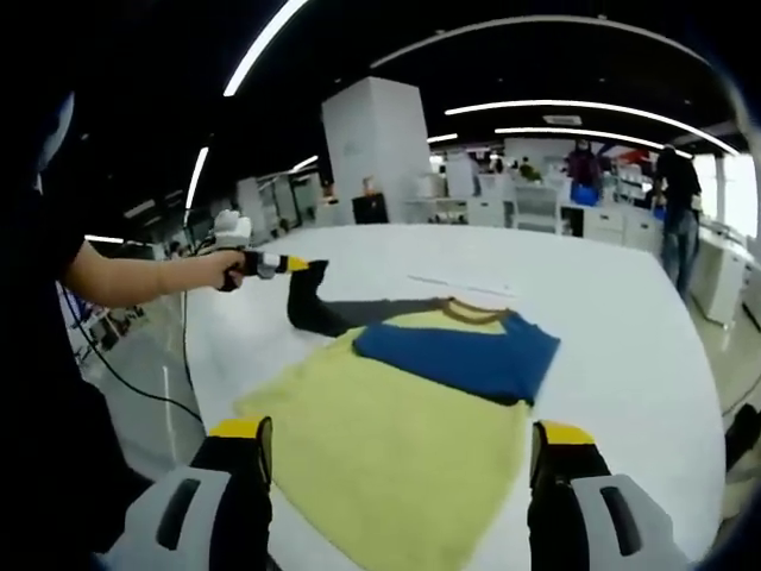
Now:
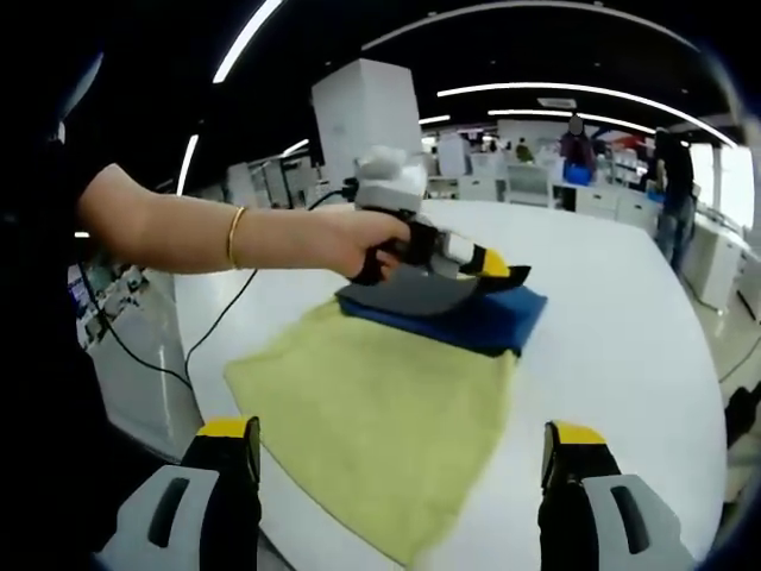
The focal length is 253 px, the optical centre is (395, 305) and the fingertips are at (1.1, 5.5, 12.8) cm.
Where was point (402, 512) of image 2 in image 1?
[414, 552]
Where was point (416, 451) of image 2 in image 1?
[430, 495]
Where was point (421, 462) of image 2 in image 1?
[434, 506]
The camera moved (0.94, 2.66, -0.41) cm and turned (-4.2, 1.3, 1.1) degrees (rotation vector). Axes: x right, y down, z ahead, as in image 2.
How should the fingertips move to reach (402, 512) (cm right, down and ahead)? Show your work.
In image 1: (414, 552)
Lens distortion: too large to triangulate
Depth by eye ≈ 14.5 cm
Right of the camera ≈ 0.5 cm
Down from the camera ≈ 15.9 cm
Offset = (right, down, depth) - fingertips = (0.5, 15.9, 14.5) - (1.1, 5.5, 12.8) = (-0.6, 10.4, 1.7) cm
Between the fingers? no
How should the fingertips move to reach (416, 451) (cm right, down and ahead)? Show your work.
In image 1: (430, 495)
Lens distortion: too large to triangulate
Depth by eye ≈ 19.3 cm
Right of the camera ≈ 1.9 cm
Down from the camera ≈ 12.7 cm
Offset = (right, down, depth) - fingertips = (1.9, 12.7, 19.3) - (1.1, 5.5, 12.8) = (0.8, 7.2, 6.5) cm
Between the fingers? no
